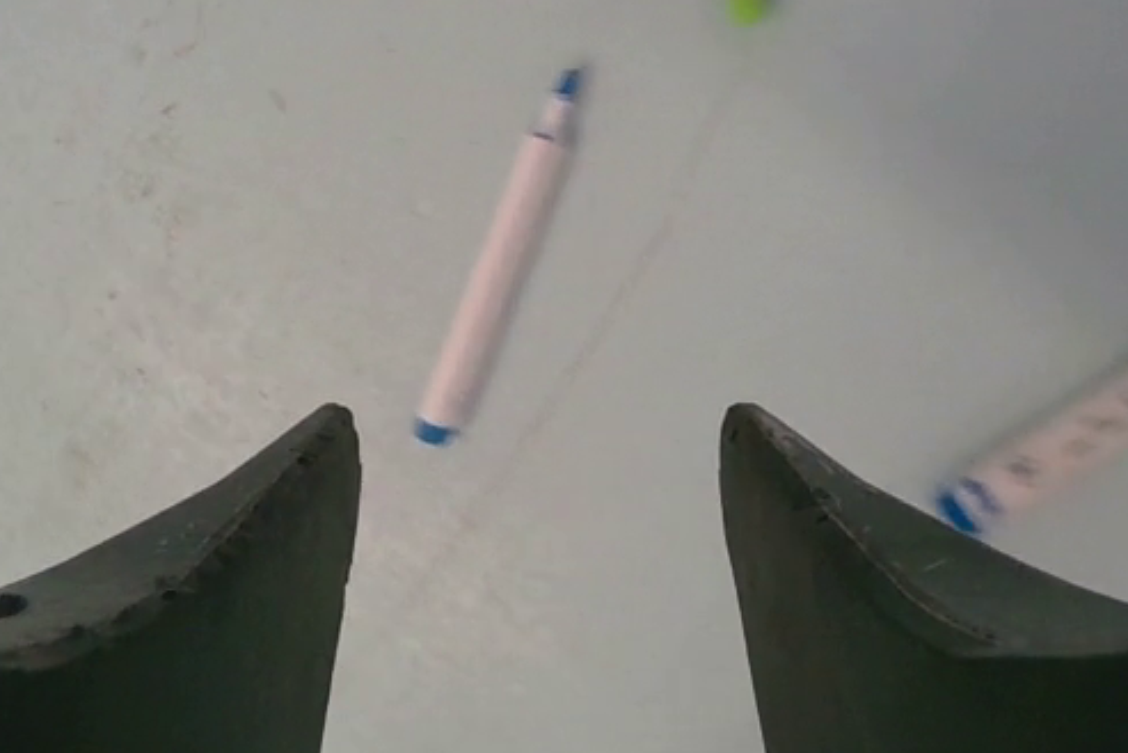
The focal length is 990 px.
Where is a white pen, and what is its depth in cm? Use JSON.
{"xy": [536, 175], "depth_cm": 27.5}
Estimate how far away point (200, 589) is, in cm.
8.1
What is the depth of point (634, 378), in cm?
27.7
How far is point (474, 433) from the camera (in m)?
0.289
